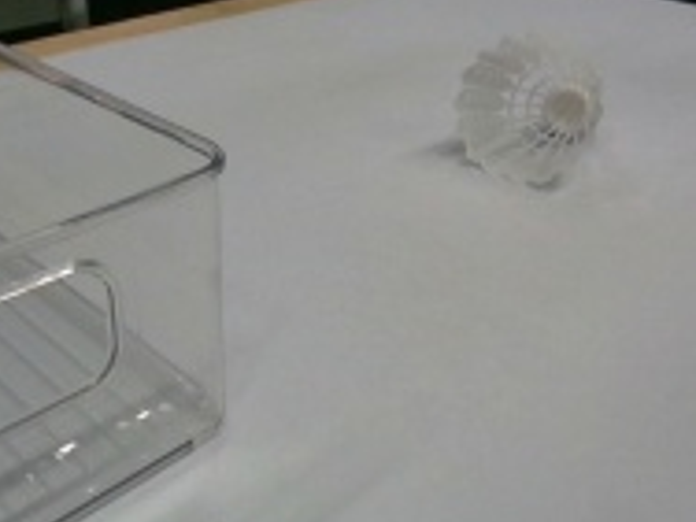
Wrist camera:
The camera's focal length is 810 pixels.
Query: Point to a shuttlecock, then give the depth in cm. Write 'absent' for anything that's not in the picture.
Result: <527, 112>, 36 cm
Query: depth of the spot at <101, 75>
Result: ~43 cm
Query: What is the depth value of the spot at <24, 360>?
Result: ~23 cm
